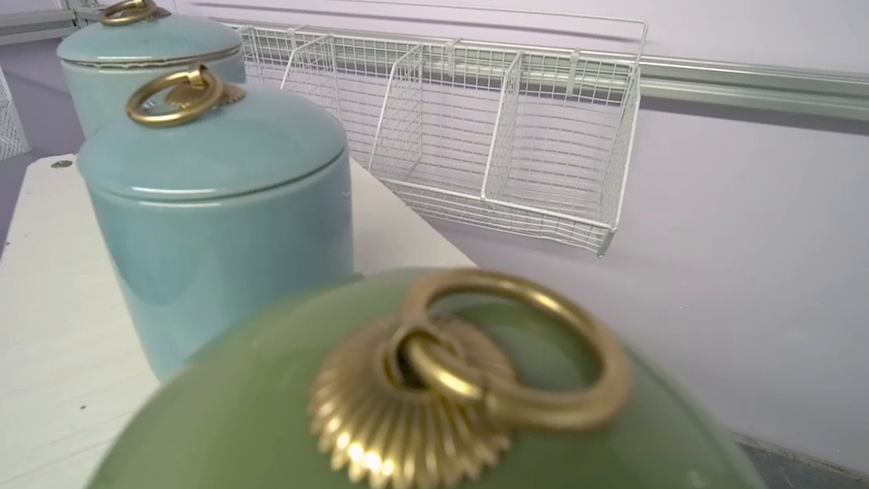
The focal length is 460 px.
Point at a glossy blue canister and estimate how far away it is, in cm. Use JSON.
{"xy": [215, 176], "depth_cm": 11.2}
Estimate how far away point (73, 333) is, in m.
0.178
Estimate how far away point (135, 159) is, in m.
0.113
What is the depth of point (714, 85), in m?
0.412
